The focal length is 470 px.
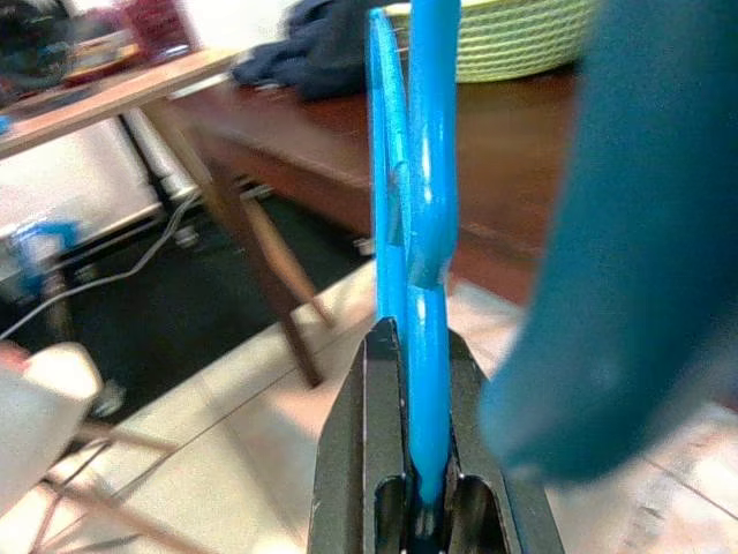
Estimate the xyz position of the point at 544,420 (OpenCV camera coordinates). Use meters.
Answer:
(0.027, 0.023, 0.071)

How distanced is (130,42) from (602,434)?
1194mm

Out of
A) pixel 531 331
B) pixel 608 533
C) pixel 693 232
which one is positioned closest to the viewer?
pixel 693 232

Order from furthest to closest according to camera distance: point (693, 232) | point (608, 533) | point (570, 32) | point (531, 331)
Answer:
1. point (608, 533)
2. point (570, 32)
3. point (531, 331)
4. point (693, 232)

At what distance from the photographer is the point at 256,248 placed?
85.0cm

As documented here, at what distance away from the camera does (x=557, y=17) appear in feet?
1.41

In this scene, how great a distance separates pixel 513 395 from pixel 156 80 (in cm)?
103.0

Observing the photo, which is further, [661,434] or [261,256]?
[261,256]

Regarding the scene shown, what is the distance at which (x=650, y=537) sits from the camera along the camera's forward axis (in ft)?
2.54

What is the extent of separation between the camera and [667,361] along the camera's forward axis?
0.224 ft

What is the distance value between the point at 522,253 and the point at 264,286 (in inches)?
27.76

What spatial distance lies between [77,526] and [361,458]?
1.21 meters

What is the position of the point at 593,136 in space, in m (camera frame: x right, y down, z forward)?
(0.030, -0.018, 0.063)

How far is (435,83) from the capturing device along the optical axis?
63 millimetres

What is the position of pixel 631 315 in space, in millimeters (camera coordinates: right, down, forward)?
(35, 6, 62)

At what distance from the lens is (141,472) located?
106.4 cm

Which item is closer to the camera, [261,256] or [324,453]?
[324,453]

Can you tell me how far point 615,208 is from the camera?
0.202 ft

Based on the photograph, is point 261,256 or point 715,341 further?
point 261,256

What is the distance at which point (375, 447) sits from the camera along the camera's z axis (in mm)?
68

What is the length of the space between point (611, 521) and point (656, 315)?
94.4cm

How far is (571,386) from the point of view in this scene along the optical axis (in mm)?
68
